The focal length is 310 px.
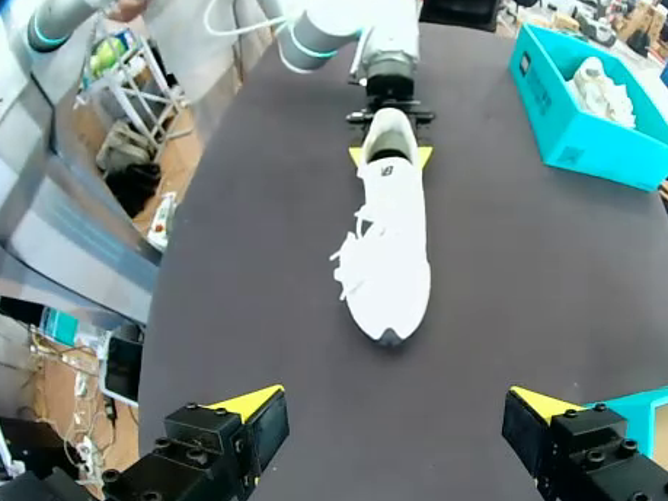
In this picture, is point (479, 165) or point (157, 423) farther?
point (479, 165)

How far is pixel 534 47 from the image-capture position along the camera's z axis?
0.42 meters

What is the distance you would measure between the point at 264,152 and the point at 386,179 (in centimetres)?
27.9

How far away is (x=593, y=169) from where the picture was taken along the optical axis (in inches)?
15.75

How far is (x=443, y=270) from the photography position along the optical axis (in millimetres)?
384

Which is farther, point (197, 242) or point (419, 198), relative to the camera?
point (197, 242)

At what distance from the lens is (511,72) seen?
0.56m

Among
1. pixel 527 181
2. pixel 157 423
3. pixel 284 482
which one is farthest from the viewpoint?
pixel 527 181

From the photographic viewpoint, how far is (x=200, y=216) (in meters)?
0.49

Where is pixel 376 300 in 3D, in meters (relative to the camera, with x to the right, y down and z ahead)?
(0.044, 0.053, 0.320)

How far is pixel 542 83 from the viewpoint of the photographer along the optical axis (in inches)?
16.49

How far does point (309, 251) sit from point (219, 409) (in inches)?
13.69

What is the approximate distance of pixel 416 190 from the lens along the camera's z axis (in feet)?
1.16

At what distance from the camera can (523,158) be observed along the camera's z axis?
448 millimetres

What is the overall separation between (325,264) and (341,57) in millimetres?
547

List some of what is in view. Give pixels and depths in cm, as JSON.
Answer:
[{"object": "whole shoe", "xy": [389, 242], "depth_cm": 32.9}]

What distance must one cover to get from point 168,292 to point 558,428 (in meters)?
0.51

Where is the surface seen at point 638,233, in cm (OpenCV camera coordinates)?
(54.2, -5.0, 35.0)
